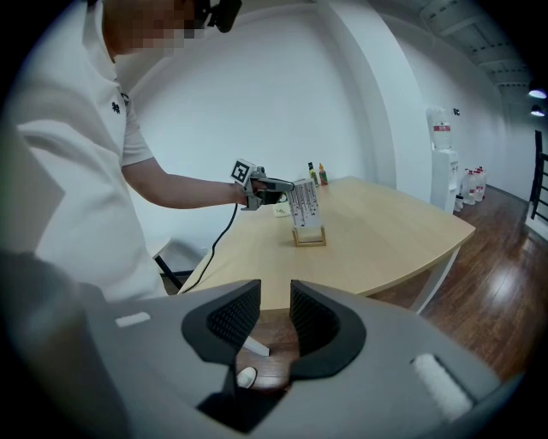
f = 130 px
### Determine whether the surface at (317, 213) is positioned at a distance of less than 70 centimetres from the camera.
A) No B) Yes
B

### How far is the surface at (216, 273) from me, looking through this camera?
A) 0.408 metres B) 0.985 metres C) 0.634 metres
A

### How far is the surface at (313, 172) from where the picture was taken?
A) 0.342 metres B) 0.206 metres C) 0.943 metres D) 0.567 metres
C

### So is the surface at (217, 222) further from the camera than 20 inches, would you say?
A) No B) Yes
B

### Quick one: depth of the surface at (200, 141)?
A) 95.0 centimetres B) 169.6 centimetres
A

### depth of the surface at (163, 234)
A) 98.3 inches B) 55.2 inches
B

